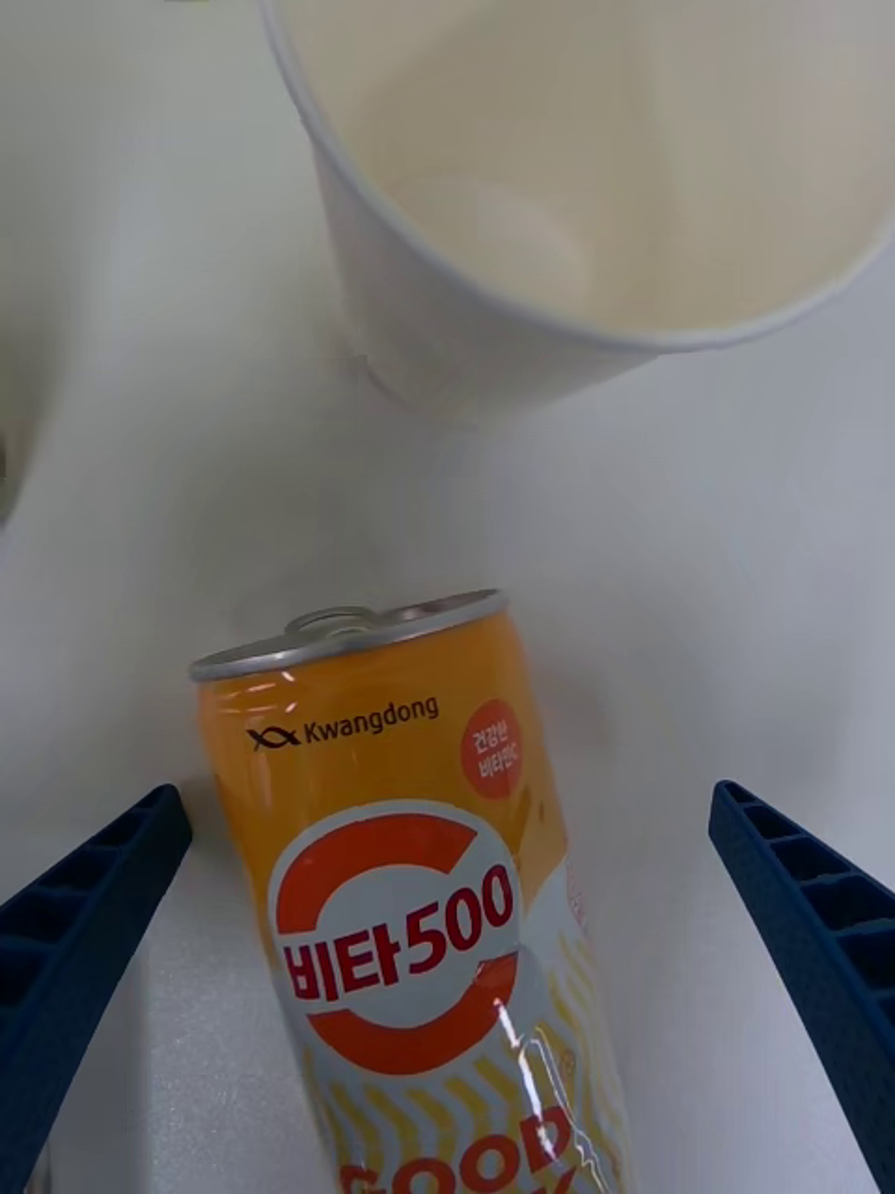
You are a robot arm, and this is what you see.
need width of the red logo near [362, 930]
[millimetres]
Approx. 33 millimetres.
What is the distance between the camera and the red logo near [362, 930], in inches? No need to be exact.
Approx. 4 inches.
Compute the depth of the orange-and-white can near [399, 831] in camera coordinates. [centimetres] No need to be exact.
Approx. 9 centimetres.
